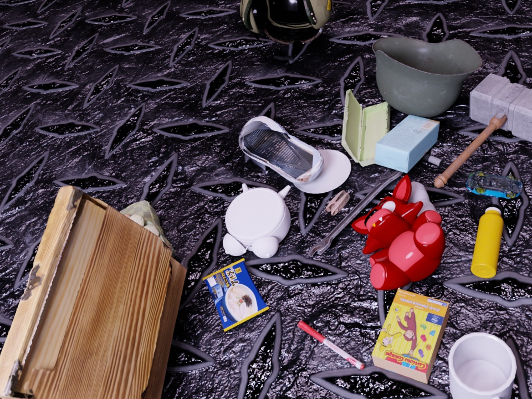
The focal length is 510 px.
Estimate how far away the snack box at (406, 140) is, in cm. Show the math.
Edges: (428, 118), (383, 166)
True size across the view ≈ 13.9 cm
Size in the image = √((428 − 383)² + (166 − 118)²) = 66 px
Depth = focal length × true size ÷ size in the image = 510 × 13.9 ÷ 66 = 107.4 cm
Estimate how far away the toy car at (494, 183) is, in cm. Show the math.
Edges: (466, 181), (522, 189)
True size across the view ≈ 11.1 cm
Size in the image = √((522 − 466)² + (189 − 181)²) = 57 px
Depth = focal length × true size ÷ size in the image = 510 × 11.1 ÷ 57 = 99.3 cm
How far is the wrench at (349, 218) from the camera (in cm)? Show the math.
Edges: (395, 171), (311, 256)
True size across the view ≈ 24.2 cm
Size in the image = √((395 − 311)² + (256 − 171)²) = 120 px
Depth = focal length × true size ÷ size in the image = 510 × 24.2 ÷ 120 = 102.8 cm
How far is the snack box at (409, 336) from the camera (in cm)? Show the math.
Edges: (423, 296), (398, 373)
True size across the view ≈ 13.3 cm
Size in the image = √((423 − 398)² + (373 − 296)²) = 81 px
Depth = focal length × true size ÷ size in the image = 510 × 13.3 ÷ 81 = 83.7 cm
